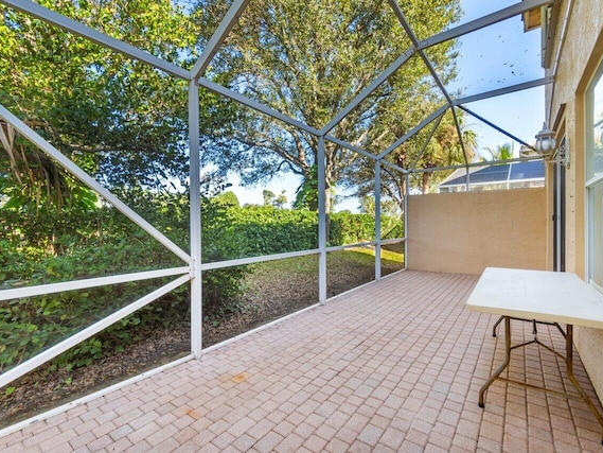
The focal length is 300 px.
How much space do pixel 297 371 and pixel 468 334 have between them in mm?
2272

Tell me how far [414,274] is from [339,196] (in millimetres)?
3188

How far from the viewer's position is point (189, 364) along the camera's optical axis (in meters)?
2.96

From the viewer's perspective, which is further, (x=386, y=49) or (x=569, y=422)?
(x=386, y=49)

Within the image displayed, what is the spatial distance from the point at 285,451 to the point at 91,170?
255 centimetres

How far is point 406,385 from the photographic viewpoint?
8.35 feet

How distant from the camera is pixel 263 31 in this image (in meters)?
7.19

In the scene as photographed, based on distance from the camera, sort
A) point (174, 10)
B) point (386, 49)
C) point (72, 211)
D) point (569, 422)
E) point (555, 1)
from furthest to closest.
point (386, 49) → point (174, 10) → point (555, 1) → point (72, 211) → point (569, 422)

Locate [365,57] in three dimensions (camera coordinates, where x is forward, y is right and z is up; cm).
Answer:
(726, 153, 406)

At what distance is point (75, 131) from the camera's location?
95.8 inches

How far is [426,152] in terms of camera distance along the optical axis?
10085 millimetres

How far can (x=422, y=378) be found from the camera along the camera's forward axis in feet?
8.75

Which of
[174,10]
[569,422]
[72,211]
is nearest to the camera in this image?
[569,422]

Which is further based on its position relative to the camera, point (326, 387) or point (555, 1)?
point (555, 1)

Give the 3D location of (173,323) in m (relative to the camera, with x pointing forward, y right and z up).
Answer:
(3.33, -1.42, -1.07)

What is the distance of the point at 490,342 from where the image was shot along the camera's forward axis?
11.3 feet

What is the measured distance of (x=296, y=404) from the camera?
7.48 feet

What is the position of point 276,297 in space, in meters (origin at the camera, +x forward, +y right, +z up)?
(4.89, -0.41, -1.15)

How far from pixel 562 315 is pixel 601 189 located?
1.37 meters

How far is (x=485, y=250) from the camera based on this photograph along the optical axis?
7675mm

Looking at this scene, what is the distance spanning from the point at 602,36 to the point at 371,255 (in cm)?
561

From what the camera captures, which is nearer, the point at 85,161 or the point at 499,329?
the point at 85,161

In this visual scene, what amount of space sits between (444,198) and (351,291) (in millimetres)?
4187
